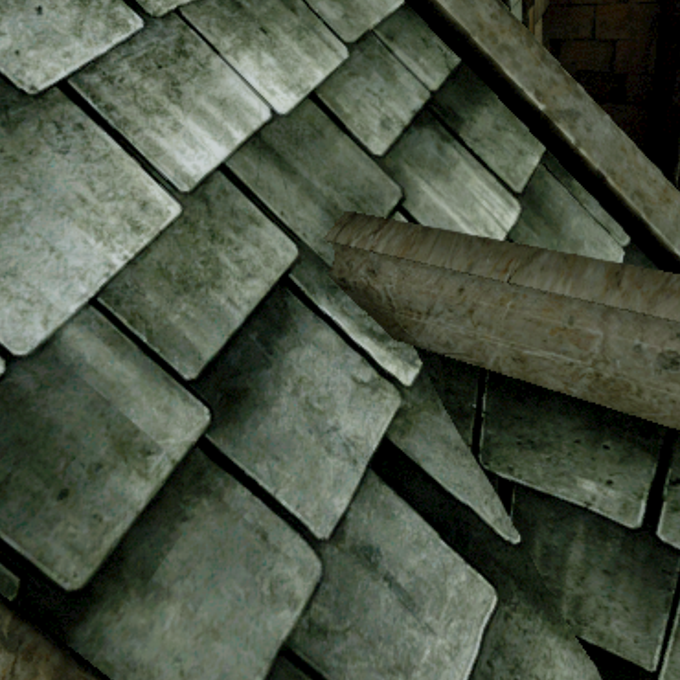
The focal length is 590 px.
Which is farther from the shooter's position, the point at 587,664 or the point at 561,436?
the point at 587,664

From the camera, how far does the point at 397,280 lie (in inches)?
101

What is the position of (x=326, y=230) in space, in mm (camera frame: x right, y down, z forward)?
(-70, -533, 2737)

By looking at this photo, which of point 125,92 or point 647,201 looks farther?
point 647,201

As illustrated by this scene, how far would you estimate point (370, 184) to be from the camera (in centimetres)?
293

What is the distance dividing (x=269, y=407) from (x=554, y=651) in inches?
67.0

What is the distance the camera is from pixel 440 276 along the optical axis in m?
2.47

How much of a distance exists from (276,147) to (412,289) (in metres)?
0.95

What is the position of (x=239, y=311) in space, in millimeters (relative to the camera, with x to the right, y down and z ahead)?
(-423, -136, 2450)

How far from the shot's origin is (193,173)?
8.07 ft

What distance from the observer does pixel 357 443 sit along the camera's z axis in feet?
8.53

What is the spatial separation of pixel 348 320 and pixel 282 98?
3.79 ft

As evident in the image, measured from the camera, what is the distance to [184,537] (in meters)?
2.20

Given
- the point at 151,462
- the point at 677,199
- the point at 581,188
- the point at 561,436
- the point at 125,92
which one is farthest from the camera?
the point at 677,199

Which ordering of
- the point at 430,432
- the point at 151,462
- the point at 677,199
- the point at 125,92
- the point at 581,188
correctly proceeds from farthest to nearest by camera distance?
the point at 677,199 → the point at 581,188 → the point at 430,432 → the point at 125,92 → the point at 151,462

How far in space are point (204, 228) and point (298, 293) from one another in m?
0.50

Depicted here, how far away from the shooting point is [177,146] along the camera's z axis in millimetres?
2434

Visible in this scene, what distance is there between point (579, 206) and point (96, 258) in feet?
9.80

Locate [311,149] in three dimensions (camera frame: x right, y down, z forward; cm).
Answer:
(-15, -96, 280)

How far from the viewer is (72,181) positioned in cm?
219

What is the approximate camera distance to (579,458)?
260cm

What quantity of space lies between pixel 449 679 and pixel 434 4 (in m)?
3.44
